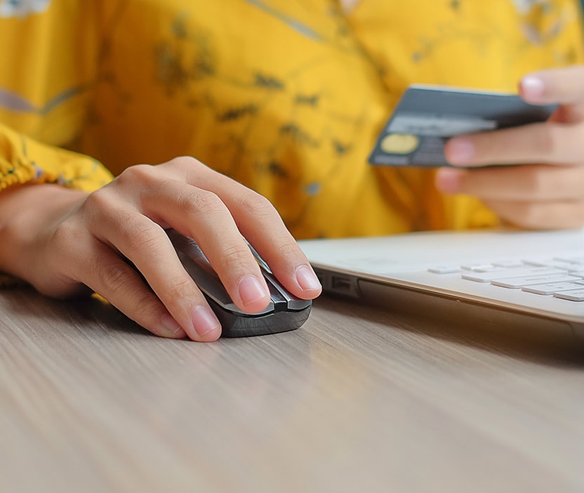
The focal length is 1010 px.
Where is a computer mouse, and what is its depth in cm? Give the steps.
Pixel: (225, 307)
Opposite edges: (166, 233), (298, 327)
Size in the image = √((298 - 166)² + (327 - 233)²) = 162 px
Real size ≈ 6.0 cm
Distance = focal length · real size / size in the image = 1010 · 6.0 / 162 = 37.4 cm
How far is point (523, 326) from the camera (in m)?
0.353
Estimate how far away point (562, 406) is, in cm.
30.6
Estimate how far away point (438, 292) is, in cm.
38.2
